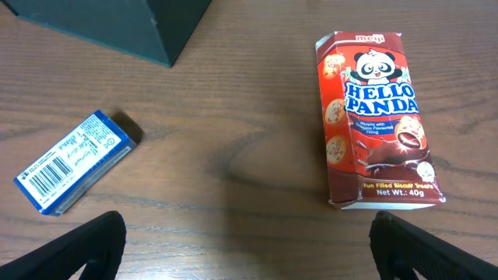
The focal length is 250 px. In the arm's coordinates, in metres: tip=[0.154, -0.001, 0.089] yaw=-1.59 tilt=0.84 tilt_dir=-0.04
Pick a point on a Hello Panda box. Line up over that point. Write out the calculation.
Hello Panda box: pixel (383, 177)
Where the gripper would land: (243, 240)
Error right in the picture ≈ 0.091 m
Error up in the picture ≈ 0.038 m
Picture right, in the arm's axes = (cos(yaw), sin(yaw)) = (cos(-1.59), sin(-1.59)) = (-0.019, -1.000)
Picture up, in the arm's axes = (-sin(yaw), cos(yaw)) = (1.000, -0.019)
Move = error right × picture right + error up × picture up = 0.091 × (-0.019, -1.000) + 0.038 × (1.000, -0.019) = (0.036, -0.092) m
Goal = tip + move = (0.154, -0.001) + (0.036, -0.092) = (0.190, -0.093) m
Length of the move = √(0.036² + (-0.092)²) = 0.099 m
Lined up to begin with (within 0.02 m)? 0.099 ≥ 0.02, so no
